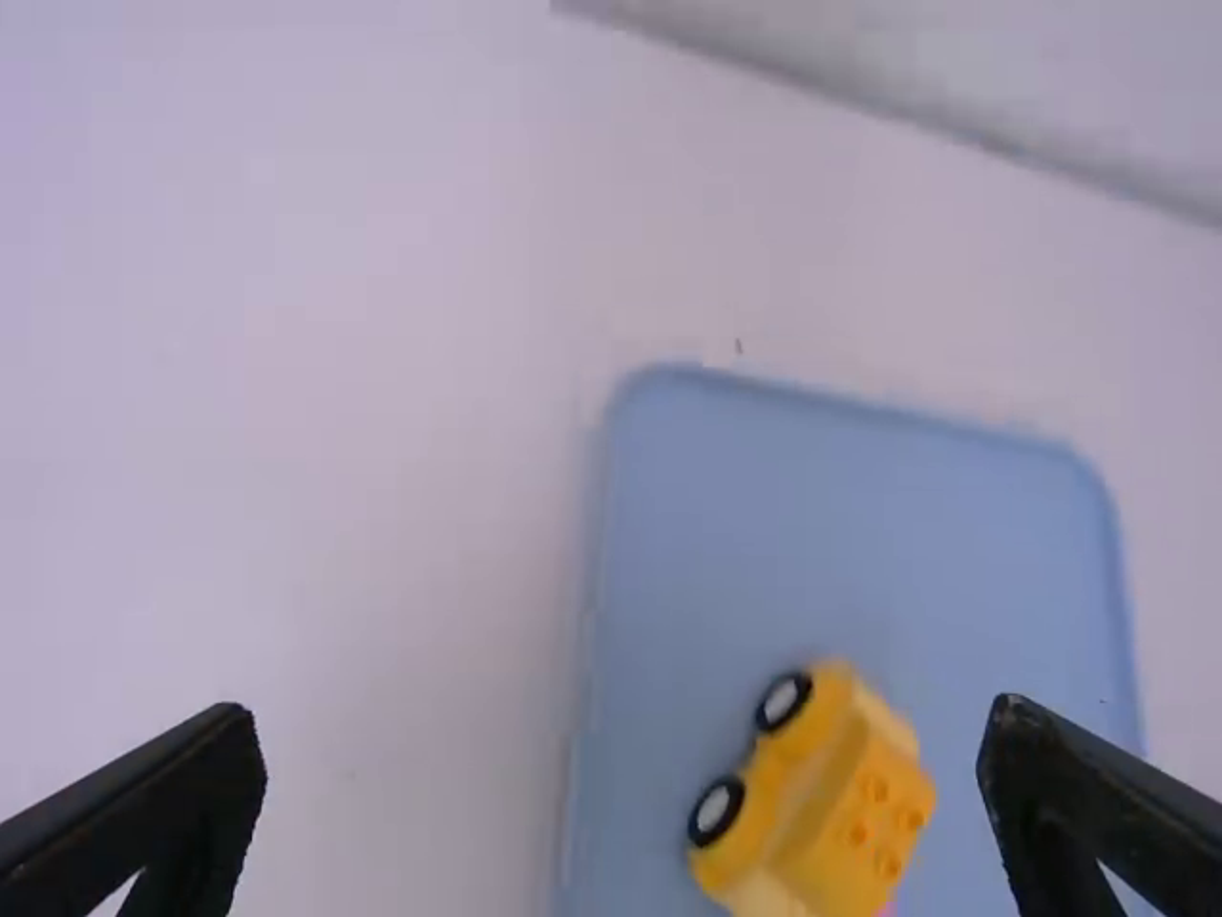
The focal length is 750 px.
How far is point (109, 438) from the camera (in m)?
0.26
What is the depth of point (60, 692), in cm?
24.1
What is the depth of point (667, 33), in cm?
39.6
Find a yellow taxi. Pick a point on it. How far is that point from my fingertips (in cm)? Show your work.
Where the fingertips would meet: at (618, 741), depth: about 9.5 cm
Yellow taxi: at (814, 778), depth: about 26.8 cm
Ahead = object depth - fingertip depth = 26.8 - 9.5 = 17.3 cm
Right of the fingertips: about 7.1 cm
Down from the fingertips: about 7.7 cm
Straight-line distance = sqrt(ahead^2 + right^2 + down^2) = sqrt(17.3^2 + 7.1^2 + 7.7^2) = 20.2 cm
